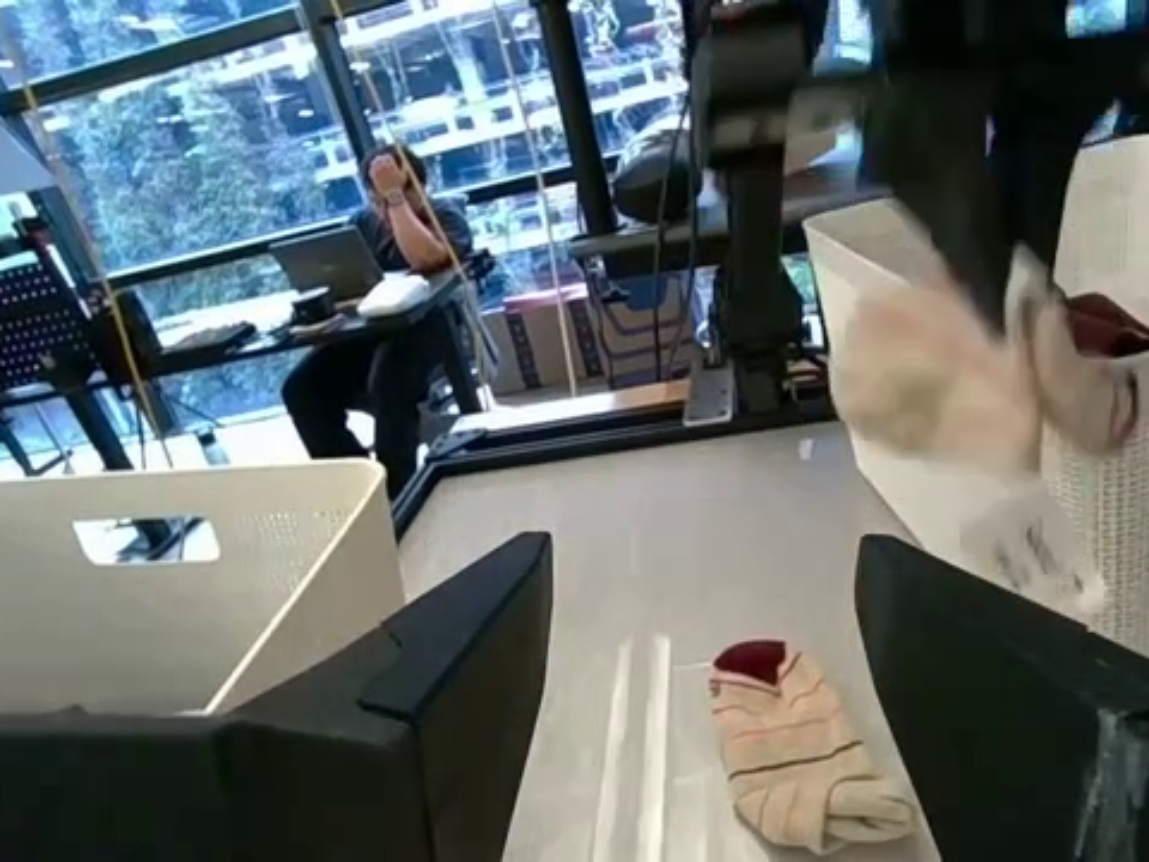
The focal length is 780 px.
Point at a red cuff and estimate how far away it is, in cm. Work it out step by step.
Pixel: (752, 659)
Edge pixels: (725, 648), (780, 665)
Span in the image = √((780 - 725)² + (665 - 648)²) = 58 px
Physical span ≈ 3.4 cm
Depth = focal length · physical span / span in the image = 780 · 3.4 / 58 = 45.7 cm
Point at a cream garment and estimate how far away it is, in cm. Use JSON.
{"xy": [939, 381], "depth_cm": 26.7}
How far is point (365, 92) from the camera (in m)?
3.244
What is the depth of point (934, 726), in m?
0.083
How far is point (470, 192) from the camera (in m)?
3.371
